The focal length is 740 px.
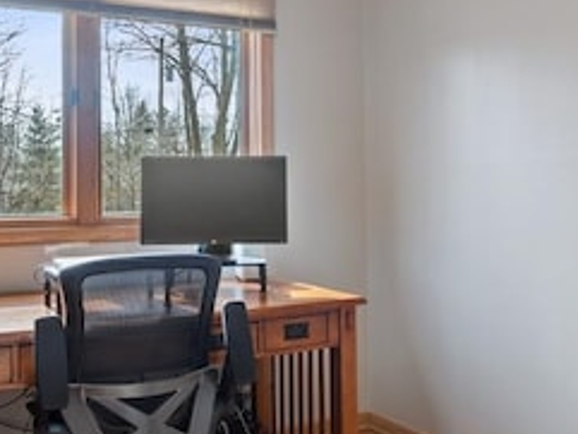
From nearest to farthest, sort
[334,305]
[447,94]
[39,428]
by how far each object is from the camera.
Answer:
[39,428], [334,305], [447,94]

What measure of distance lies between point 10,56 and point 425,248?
6.13 ft

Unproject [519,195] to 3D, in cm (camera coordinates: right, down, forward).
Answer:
(85, -8, 276)

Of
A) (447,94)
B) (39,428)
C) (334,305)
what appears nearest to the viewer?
(39,428)

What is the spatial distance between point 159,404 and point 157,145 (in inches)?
50.9

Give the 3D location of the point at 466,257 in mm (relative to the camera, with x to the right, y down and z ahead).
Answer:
(706, 160, 2992)

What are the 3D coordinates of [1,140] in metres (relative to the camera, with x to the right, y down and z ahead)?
(-1.11, -0.30, 2.78)

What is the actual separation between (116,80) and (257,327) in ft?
4.04

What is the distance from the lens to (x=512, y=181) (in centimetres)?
279

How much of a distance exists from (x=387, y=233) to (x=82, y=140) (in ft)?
4.68

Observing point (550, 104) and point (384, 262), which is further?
point (384, 262)

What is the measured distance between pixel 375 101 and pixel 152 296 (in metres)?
1.75

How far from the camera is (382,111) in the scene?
342cm

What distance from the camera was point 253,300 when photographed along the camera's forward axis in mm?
2559

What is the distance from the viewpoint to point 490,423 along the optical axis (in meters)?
2.91

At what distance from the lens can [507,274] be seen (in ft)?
9.24

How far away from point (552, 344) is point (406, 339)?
80 centimetres

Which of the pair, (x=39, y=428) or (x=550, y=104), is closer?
(x=39, y=428)

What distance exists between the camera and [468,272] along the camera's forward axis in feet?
9.78

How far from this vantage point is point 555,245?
8.61ft

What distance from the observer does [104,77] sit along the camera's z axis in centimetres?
296

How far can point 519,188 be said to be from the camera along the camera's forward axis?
2.76m

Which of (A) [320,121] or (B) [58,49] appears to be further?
(A) [320,121]
